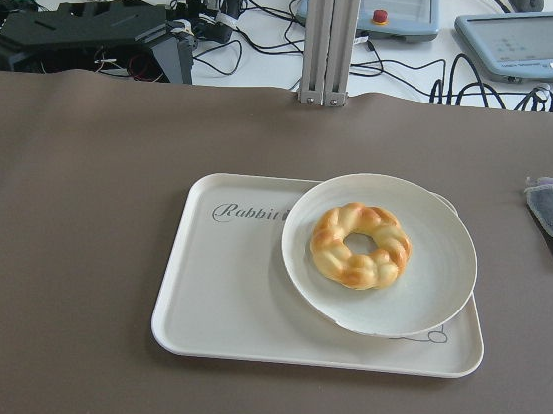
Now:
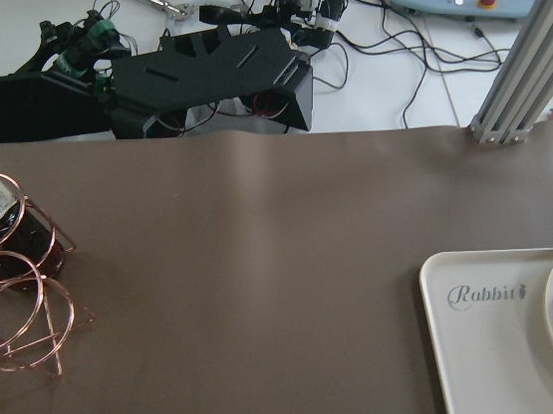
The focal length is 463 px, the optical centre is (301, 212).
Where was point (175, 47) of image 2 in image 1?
[69, 9]
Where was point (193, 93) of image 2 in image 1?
[61, 39]
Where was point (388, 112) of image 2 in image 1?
hidden
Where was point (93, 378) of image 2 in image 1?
out of view
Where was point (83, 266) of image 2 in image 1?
out of view
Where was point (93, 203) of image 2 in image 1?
out of view
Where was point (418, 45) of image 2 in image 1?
hidden
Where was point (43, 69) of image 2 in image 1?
out of view
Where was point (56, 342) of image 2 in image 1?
out of view
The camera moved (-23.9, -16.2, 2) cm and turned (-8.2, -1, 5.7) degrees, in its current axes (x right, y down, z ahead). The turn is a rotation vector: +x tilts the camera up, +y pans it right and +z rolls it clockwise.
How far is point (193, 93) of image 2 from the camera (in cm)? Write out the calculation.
Same point in image 1: (61, 39)
Lens distortion: small
With the camera's turn undone = (61, 39) rotated by (8.2, 1, -5.7) degrees = (36, -13)
Shift in x = 36 - 193 = -157 px
Pixels from centre = 36 - 301 = -265 px
Depth = (focal length × move right - pixels from centre × move ahead) / shift = (463 × (-23.9) - (-265) × 2) / (-157) = (-11065.7 - (-530)) / (-157) = -10535.7 / (-157) = 67.1 cm
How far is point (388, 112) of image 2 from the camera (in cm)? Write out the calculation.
Same point in image 1: hidden, so can't triangulate
Estimated depth ≈ 84.3 cm
